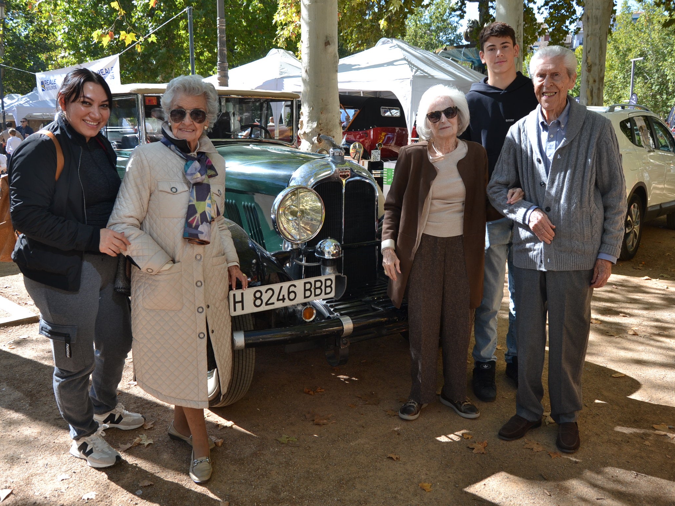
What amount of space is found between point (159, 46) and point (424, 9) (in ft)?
32.9

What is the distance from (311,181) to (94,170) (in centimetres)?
136

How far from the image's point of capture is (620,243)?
2856 mm

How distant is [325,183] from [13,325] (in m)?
3.06

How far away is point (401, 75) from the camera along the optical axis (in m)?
12.0

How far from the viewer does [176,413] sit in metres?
3.02

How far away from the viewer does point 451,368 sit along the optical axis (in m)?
3.36

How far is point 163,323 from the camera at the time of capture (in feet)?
8.49

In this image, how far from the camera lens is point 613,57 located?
1653 inches

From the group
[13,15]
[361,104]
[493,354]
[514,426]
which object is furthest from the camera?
[13,15]

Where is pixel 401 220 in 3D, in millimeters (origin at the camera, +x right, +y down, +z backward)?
(356, -181, -3206)

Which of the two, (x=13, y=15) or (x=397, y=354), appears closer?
(x=397, y=354)

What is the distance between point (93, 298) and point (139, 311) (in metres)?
0.23

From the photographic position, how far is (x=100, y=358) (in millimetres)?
2914

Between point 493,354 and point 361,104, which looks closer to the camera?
point 493,354

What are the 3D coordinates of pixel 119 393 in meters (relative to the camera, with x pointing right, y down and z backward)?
(-1.40, 0.90, -3.66)

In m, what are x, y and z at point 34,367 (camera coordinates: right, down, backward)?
(-2.12, 0.80, -4.00)

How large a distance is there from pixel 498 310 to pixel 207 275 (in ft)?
6.09

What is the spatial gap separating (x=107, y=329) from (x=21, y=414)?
41.7 inches

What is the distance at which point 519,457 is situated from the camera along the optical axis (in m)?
2.96

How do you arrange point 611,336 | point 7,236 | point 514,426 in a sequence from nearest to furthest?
point 7,236 → point 514,426 → point 611,336

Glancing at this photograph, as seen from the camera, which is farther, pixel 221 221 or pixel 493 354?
pixel 493 354

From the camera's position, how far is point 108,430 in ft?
10.5
